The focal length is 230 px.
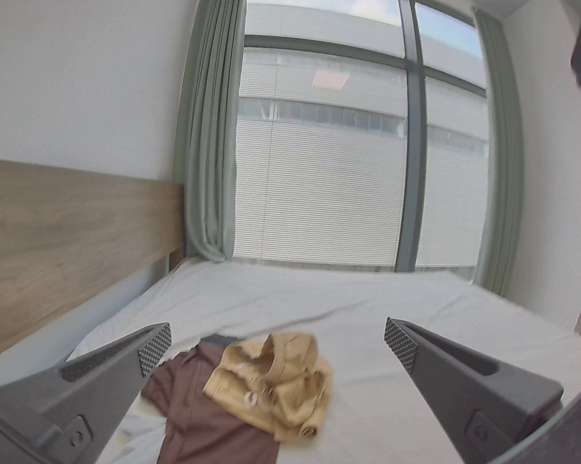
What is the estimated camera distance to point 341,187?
1.624m

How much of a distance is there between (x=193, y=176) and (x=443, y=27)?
261.3cm

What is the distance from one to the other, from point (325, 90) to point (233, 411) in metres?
1.832

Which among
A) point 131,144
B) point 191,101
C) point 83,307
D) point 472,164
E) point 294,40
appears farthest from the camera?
point 472,164

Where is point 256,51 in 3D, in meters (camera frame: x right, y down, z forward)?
(-0.238, -1.357, 1.403)

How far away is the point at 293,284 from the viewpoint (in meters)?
1.241

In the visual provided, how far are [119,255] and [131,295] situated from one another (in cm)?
24.6

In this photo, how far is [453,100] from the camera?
1545 millimetres

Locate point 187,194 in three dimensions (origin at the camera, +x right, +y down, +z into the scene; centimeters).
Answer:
(-61.8, -22.2, 127.9)

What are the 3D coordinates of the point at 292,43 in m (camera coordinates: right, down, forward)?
(0.041, -1.408, 1.386)

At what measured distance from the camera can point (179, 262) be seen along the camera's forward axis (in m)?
1.370

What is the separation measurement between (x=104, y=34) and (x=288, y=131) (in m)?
1.229

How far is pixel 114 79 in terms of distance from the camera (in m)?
0.576

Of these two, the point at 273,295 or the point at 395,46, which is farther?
the point at 395,46

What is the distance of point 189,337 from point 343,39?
213.8 centimetres

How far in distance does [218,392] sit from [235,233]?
1.178 meters

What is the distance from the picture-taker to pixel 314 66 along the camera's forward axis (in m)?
1.470

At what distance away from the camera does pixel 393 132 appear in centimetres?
162.0

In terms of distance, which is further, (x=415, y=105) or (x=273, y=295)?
(x=415, y=105)

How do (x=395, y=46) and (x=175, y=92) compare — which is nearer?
(x=175, y=92)

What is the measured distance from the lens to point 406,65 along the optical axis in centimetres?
151.3

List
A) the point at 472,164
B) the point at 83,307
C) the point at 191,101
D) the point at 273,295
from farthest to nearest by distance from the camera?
the point at 472,164
the point at 191,101
the point at 273,295
the point at 83,307

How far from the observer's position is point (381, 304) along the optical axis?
1.061m
